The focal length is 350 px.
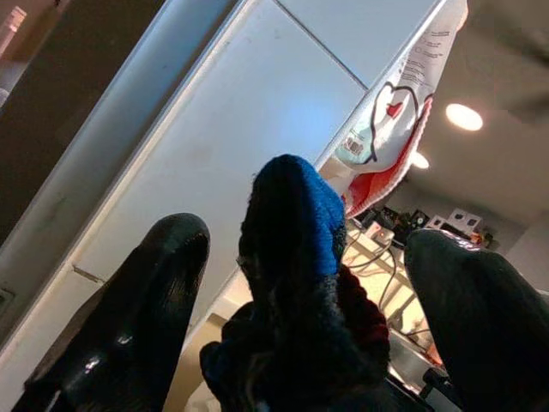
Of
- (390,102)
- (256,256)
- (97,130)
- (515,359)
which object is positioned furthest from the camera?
(390,102)

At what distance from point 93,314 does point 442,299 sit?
0.077 meters

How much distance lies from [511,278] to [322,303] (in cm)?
3.9

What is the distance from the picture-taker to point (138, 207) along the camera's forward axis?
307mm

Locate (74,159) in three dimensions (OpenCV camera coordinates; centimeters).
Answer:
(-16.6, -3.9, 27.9)

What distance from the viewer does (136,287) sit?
2.55 inches

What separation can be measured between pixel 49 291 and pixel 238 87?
0.245 meters

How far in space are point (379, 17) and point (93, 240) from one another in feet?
1.093

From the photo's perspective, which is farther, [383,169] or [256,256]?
[383,169]

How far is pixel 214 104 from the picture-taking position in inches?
11.62

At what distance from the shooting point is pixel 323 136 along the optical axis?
342mm

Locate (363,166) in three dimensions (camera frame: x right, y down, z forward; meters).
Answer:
(0.099, -0.047, 0.406)

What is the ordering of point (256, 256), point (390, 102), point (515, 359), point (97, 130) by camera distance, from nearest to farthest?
point (515, 359)
point (256, 256)
point (97, 130)
point (390, 102)

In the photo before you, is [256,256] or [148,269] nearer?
[148,269]

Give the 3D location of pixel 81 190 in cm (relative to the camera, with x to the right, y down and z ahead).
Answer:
(-16.5, -1.4, 28.7)

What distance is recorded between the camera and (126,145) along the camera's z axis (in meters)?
0.284

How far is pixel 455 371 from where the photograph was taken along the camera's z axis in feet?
0.258

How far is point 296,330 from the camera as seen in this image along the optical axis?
65 mm

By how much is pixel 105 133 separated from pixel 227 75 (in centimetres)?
11.1

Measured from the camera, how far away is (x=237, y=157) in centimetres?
31.9

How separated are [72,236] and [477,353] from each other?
315 mm

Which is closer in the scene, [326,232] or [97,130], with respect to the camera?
[326,232]

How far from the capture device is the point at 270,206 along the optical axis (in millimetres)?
88
